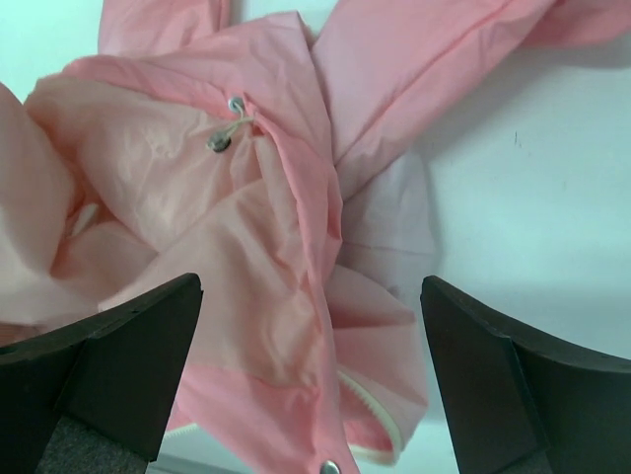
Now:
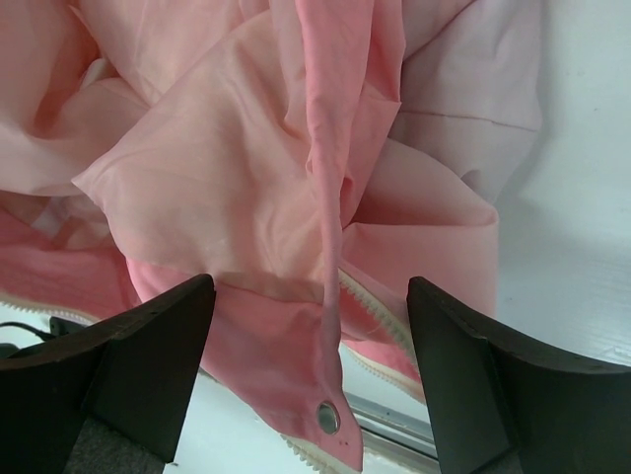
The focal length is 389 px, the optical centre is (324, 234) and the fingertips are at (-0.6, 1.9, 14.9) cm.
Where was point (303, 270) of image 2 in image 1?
[299, 361]
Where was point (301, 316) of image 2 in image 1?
[299, 397]
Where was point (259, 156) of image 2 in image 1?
[260, 280]
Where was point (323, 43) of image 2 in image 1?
[309, 209]
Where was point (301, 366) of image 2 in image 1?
[302, 437]
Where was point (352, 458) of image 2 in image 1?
out of view
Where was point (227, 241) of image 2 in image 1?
[238, 341]
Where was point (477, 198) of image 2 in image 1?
[401, 305]
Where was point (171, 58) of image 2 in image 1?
[166, 208]
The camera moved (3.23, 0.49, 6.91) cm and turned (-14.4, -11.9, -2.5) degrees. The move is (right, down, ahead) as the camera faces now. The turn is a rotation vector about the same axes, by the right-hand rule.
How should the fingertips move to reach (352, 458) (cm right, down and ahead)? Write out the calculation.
Match in image 1: out of view, so can't triangulate
Depth by eye ≈ 13.1 cm
Right of the camera ≈ 1.0 cm
Down from the camera ≈ 7.7 cm
Offset = (right, down, depth) - fingertips = (1.0, 7.7, 13.1) - (-0.6, 1.9, 14.9) = (1.6, 5.8, -1.8) cm
Is that point where the fingertips would close? no
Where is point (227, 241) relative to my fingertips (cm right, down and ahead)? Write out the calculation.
Match in image 1: (238, 341)
Lens distortion: small
With the camera's turn undone = (238, 341) rotated by (14.4, 11.9, 2.5) degrees = (320, 237)
Disparity in x = 320 - 227 = 93 px
Pixels from centre = 320 - 324 = -4 px
Depth = (focal length · move right - pixels from centre · move ahead) / disparity = (389 · 3.23 - (-4) · 6.91) / 93 = (1256.47 - (-27.64)) / 93 = 1284.11 / 93 = 13.8 cm
Right of the camera = (x - centre x) · depth / focal length = (227 - 324) · 13.8 / 389 = -3.4 cm
Down from the camera = (y - centre y) · depth / focal length = (241 - 234) · 13.8 / 389 = 0.2 cm
Offset = (right, down, depth) - fingertips = (-3.4, 0.2, 13.8) - (-0.6, 1.9, 14.9) = (-2.8, -1.7, -1.1) cm
Is that point where the fingertips would close? no
